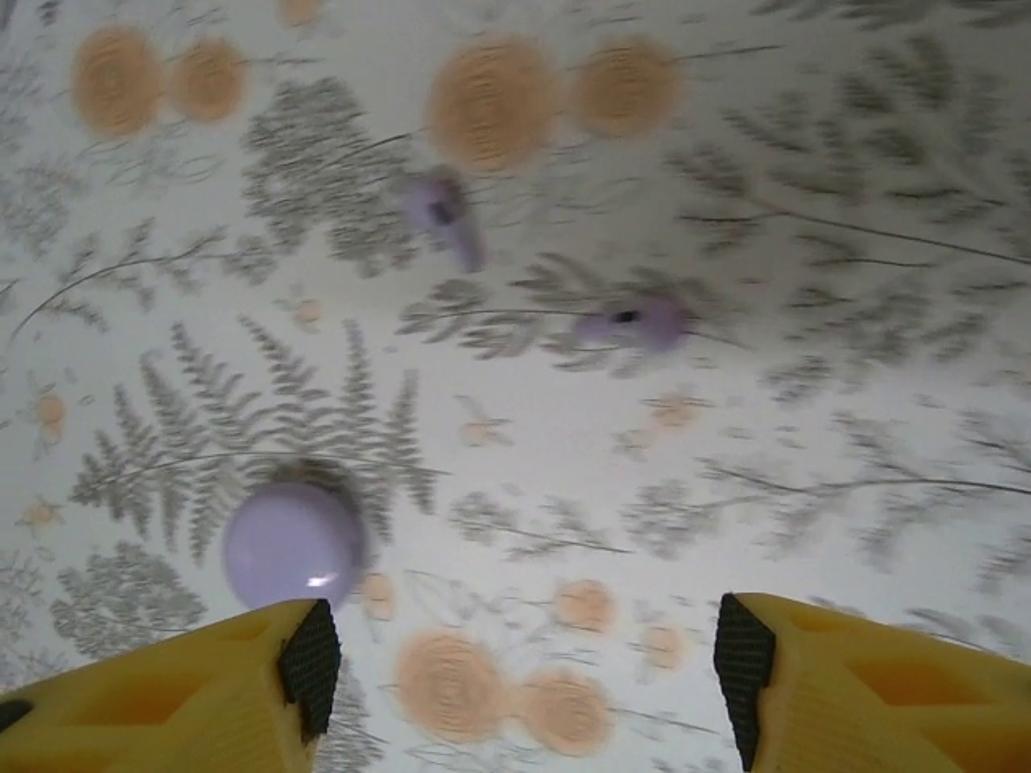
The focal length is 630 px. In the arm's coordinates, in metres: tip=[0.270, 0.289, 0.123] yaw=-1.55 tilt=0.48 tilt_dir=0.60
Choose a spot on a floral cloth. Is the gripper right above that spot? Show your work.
Floral cloth: at (532, 467)
Spot straight below the gripper: (617, 485)
Offset right in the picture ≈ -0.028 m
Offset up in the picture ≈ 0.006 m
Picture right, in the arm's axes = (cos(yaw), sin(yaw)) = (cos(-1.55), sin(-1.55)) = (0.021, -1.000)
Picture up, in the arm's axes = (-sin(yaw), cos(yaw)) = (1.000, 0.021)
Move = offset right × picture right + offset up × picture up = -0.028 × (0.021, -1.000) + 0.006 × (1.000, 0.021) = (0.005, 0.028) m
Target = tip + move = (0.270, 0.289) + (0.005, 0.028) = (0.275, 0.317) m
Length of the move = √(0.005² + 0.028²) = 0.028 m
Lined up (within 0.02 m)? 0.028 ≥ 0.02, so no
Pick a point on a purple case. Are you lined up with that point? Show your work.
Purple case: at (293, 543)
Spot straight below the gripper: (617, 485)
Offset right in the picture ≈ -0.106 m
Offset up in the picture ≈ -0.021 m
Picture right, in the arm's axes = (cos(yaw), sin(yaw)) = (cos(-1.55), sin(-1.55)) = (0.021, -1.000)
Picture up, in the arm's axes = (-sin(yaw), cos(yaw)) = (1.000, 0.021)
Move = offset right × picture right + offset up × picture up = -0.106 × (0.021, -1.000) + (-0.021) × (1.000, 0.021) = (-0.023, 0.106) m
Target = tip + move = (0.270, 0.289) + (-0.023, 0.106) = (0.247, 0.395) m
Length of the move = √((-0.023)² + 0.106²) = 0.108 m
Lined up (within 0.02 m)? 0.108 ≥ 0.02, so no
